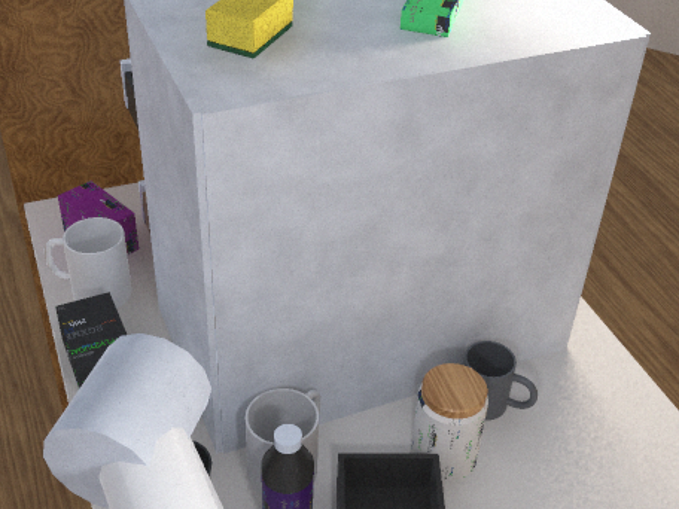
nearer the camera? the bottle at (288, 485) or the spot at pixel (110, 262)

The bottle at (288, 485).

For this image, determine the depth of the sponge at (249, 18).

3.1 ft.

Distance of the mug at (498, 363) from the lens?

4.1 ft.

Estimate how far from the lens the spot at pixel (591, 234) is.

4.0 ft.

